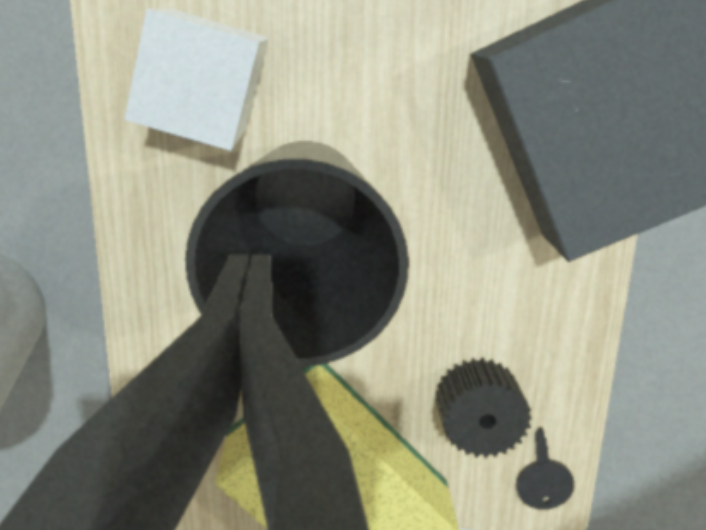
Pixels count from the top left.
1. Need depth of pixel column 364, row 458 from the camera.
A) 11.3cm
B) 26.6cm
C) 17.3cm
B)
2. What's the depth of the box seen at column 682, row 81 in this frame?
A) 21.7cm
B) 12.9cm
A)
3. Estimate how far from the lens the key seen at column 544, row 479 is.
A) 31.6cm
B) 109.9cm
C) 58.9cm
A)
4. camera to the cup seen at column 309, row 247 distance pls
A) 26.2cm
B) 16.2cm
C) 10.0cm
A)
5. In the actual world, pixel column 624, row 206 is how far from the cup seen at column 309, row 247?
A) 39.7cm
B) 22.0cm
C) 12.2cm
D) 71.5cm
C)
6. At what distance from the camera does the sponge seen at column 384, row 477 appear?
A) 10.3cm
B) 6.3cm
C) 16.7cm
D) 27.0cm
D)
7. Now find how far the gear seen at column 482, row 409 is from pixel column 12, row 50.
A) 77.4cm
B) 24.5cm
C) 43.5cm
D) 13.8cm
B)
